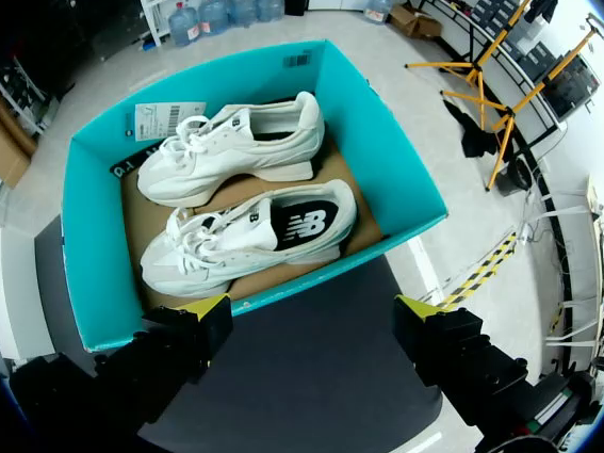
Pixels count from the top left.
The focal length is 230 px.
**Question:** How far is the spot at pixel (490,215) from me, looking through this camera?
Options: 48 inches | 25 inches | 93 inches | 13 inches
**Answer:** 48 inches

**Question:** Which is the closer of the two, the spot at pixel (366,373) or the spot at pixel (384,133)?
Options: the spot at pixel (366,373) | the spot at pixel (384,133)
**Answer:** the spot at pixel (384,133)

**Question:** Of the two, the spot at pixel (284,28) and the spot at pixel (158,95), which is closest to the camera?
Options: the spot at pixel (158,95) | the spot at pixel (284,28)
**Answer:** the spot at pixel (158,95)

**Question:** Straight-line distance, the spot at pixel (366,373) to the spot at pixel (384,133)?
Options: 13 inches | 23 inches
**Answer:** 13 inches

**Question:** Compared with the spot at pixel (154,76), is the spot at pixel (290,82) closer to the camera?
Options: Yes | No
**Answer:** Yes

